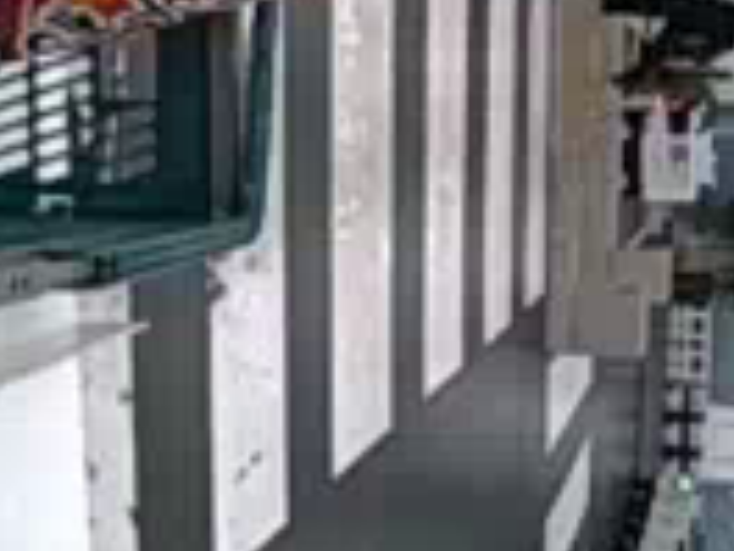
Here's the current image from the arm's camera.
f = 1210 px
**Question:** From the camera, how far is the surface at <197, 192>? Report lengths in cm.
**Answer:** 48.3 cm

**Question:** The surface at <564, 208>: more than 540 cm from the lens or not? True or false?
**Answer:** true

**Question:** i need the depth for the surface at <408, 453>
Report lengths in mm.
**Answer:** 4093 mm

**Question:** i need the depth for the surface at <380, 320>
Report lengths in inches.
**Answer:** 147.2 in

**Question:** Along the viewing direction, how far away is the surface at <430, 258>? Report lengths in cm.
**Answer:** 421.1 cm

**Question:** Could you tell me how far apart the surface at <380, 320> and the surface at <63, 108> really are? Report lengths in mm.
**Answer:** 3250 mm

